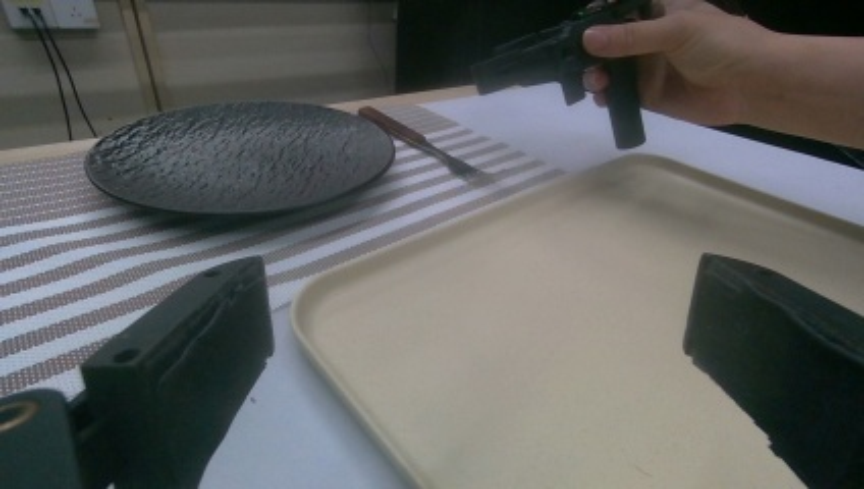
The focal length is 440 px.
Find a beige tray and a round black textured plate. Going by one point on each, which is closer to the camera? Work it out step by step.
Beige tray: at (490, 335), depth ~ 21.5 cm
Round black textured plate: at (247, 157), depth ~ 34.7 cm
Depths: 21.5 < 34.7
Answer: beige tray
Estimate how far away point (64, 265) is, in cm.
23.1
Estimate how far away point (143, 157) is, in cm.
31.7
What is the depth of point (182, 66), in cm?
131.6
